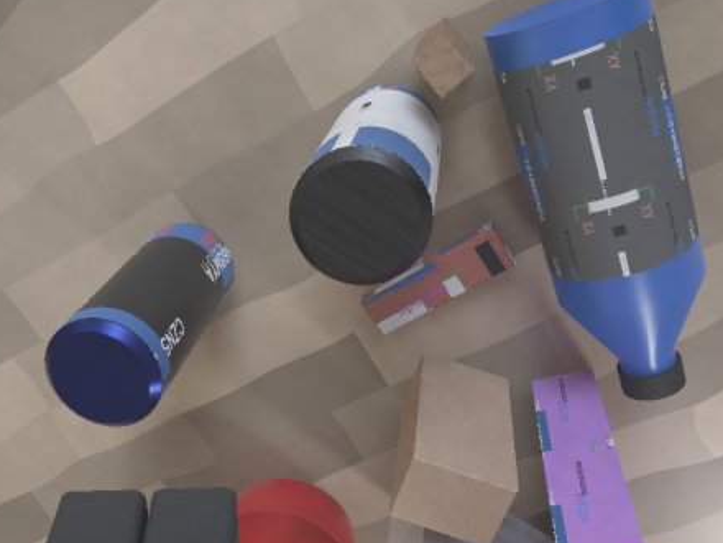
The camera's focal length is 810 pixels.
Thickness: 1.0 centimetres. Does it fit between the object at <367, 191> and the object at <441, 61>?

yep

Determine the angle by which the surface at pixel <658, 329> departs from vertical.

59°

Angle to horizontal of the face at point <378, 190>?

0°

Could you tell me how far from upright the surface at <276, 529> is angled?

90°

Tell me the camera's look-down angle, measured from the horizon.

68°

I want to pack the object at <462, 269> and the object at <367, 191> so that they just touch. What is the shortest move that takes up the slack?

3.8 centimetres

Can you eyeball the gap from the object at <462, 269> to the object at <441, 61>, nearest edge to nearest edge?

7.8 centimetres

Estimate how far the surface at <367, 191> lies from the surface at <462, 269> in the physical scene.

14.8 centimetres

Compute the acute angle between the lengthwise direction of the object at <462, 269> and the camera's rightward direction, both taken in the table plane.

34°

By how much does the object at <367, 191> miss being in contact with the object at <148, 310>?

7.9 centimetres

